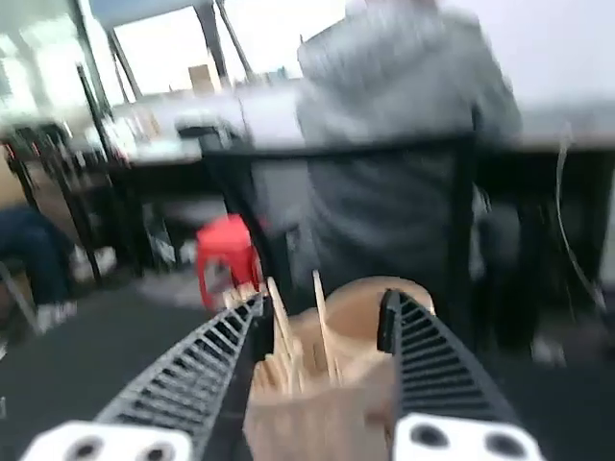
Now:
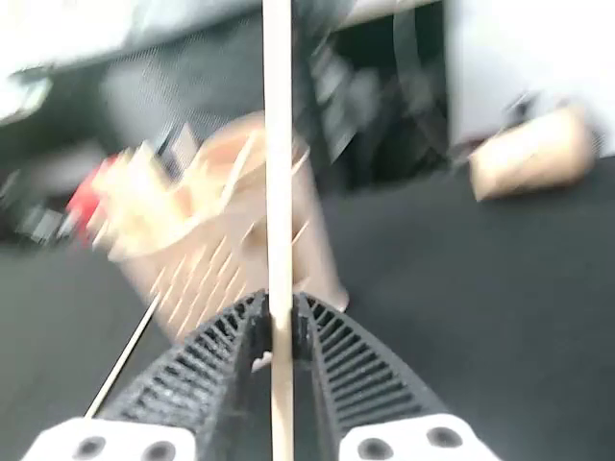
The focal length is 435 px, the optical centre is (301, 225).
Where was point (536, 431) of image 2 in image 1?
out of view
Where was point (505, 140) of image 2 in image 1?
out of view
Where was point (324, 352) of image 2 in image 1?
on the gripper
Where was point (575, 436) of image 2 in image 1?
out of view
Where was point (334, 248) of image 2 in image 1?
hidden
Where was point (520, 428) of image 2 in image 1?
out of view
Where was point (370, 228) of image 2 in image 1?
[513, 400]
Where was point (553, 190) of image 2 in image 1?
out of view
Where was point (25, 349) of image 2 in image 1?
[124, 389]
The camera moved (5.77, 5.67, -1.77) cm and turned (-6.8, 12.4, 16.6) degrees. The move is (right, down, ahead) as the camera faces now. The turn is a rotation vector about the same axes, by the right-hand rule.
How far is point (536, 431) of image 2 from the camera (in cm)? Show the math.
Same point in image 1: out of view, so can't triangulate
Depth ≈ 26.9 cm
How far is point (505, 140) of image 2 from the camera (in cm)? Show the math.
Same point in image 1: out of view, so can't triangulate
Depth ≈ 44.7 cm
